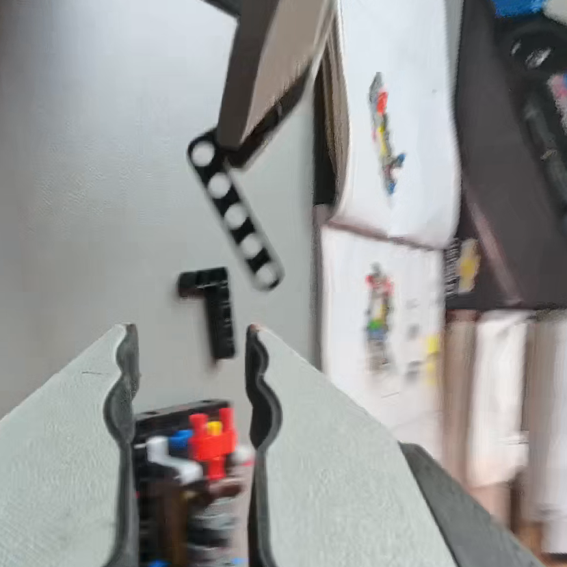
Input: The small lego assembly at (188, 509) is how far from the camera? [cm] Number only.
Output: 19
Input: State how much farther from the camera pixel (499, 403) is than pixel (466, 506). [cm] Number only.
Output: 54
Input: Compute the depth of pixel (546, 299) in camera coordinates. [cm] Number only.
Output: 44
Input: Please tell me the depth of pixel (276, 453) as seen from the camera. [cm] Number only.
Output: 9
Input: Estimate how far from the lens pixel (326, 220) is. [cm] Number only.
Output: 31
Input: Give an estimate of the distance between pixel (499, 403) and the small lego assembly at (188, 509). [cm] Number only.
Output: 51
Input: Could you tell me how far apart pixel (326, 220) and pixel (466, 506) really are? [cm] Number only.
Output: 24
